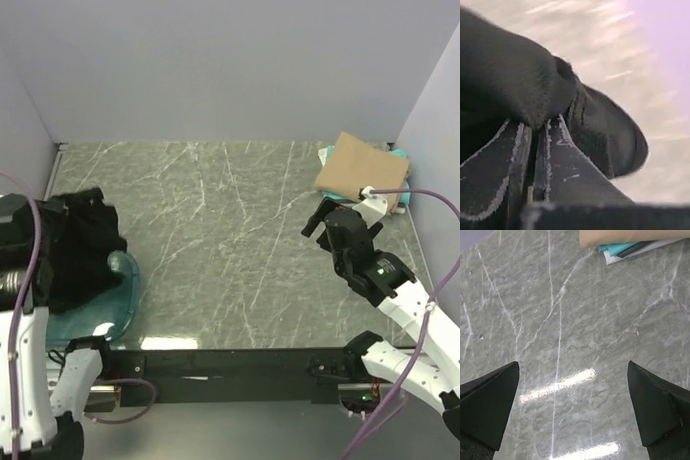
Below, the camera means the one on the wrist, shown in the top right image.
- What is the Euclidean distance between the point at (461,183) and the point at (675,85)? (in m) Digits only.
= 0.782
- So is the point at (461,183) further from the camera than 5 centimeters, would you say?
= Yes.
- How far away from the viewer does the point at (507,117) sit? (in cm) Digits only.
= 13.4
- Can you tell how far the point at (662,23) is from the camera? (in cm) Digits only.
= 74.4
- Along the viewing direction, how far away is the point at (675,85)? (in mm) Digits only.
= 835
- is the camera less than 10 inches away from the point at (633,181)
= No.
